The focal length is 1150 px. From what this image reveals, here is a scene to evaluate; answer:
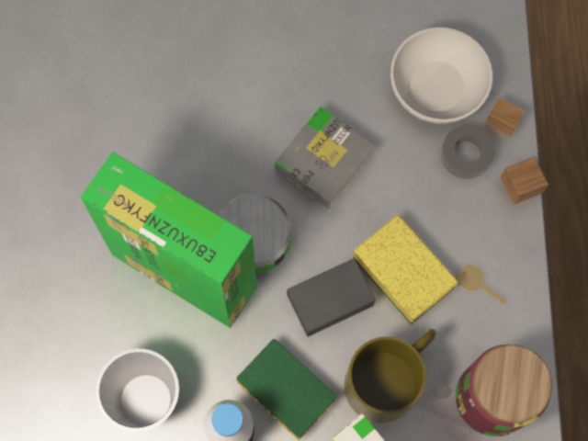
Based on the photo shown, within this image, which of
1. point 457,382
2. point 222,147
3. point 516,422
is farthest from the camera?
point 222,147

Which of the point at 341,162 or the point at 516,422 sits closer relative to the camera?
the point at 516,422

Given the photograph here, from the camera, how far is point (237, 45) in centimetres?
135.7

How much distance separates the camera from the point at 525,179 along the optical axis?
4.189ft

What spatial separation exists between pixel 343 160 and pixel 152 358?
308 millimetres

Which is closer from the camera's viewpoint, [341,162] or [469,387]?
[469,387]

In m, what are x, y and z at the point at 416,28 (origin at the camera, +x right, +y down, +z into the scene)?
(0.146, -0.227, 1.366)

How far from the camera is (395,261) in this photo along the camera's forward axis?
1.254m

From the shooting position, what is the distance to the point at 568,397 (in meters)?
2.178

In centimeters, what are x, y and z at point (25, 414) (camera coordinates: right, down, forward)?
(-28.8, 20.8, 123.3)

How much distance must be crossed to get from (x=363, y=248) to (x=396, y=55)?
22.9 cm

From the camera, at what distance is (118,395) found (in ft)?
4.023

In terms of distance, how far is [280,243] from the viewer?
125.3 centimetres

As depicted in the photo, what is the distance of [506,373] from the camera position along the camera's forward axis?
113.7 centimetres

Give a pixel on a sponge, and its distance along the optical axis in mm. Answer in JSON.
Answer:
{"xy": [404, 268], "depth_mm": 1252}

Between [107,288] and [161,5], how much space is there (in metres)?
0.348

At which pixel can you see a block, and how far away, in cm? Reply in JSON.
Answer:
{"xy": [331, 297], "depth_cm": 124.1}

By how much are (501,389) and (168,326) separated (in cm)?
36.8

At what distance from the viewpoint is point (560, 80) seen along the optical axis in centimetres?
236.0
